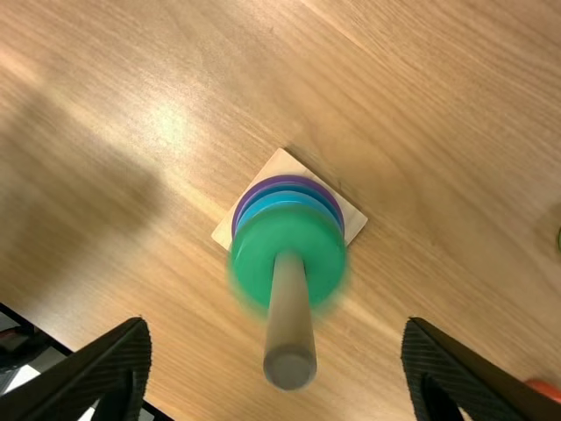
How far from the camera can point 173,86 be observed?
25.3 centimetres

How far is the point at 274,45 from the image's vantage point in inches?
9.65

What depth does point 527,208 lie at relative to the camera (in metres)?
0.26

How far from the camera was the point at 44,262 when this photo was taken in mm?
283

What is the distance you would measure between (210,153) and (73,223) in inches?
5.06

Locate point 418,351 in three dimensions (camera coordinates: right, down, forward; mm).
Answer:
(36, 35, 84)

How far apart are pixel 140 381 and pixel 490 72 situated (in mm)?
284

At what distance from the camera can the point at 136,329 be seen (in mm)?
89

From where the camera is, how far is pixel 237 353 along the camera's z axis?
0.29 metres

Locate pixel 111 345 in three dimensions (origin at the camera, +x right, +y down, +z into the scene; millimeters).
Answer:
(-37, 30, 76)

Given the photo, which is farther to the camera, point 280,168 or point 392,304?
point 392,304

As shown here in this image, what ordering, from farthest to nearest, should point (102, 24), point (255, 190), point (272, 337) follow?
point (102, 24) > point (255, 190) > point (272, 337)

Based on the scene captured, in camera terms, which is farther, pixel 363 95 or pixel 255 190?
pixel 363 95

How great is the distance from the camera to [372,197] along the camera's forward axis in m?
0.26

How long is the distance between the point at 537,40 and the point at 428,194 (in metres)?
0.13

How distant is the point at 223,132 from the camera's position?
0.26m

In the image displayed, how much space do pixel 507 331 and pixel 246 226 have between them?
9.77 inches

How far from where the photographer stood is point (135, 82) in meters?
0.25

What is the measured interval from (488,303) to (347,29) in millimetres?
240

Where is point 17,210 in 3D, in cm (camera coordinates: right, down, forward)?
(-21.1, -0.1, 27.6)

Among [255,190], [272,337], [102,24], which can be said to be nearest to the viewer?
[272,337]

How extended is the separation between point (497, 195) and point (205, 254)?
0.760 feet

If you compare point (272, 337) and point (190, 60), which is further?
point (190, 60)
